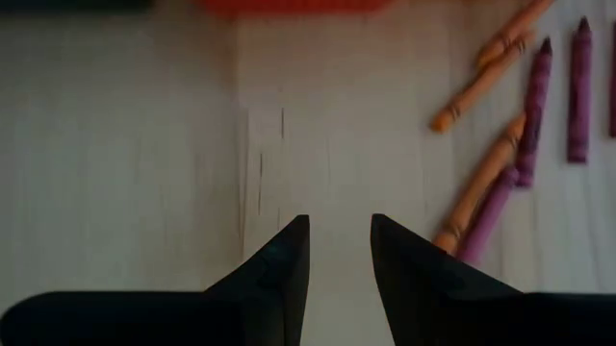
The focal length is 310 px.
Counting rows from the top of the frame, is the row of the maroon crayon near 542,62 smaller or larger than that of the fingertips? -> smaller
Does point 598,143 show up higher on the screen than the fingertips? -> yes
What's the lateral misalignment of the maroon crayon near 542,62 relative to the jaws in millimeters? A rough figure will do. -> right by 124
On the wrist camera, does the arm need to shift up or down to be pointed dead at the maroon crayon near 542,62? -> up
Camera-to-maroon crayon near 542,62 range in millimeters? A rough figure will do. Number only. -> 181
